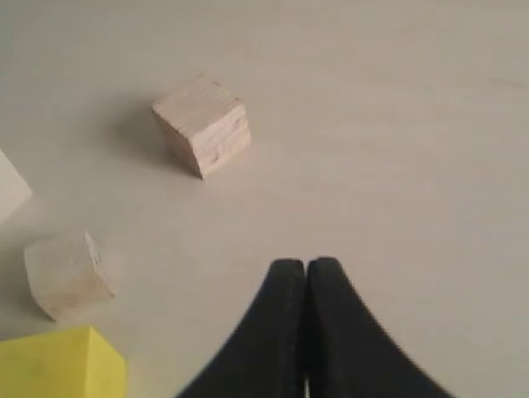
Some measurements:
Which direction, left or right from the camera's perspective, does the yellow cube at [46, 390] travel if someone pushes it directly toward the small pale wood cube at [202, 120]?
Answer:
right
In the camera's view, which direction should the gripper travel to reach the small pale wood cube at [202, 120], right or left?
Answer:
left
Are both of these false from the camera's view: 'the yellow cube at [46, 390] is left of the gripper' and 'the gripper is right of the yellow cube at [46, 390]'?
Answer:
no
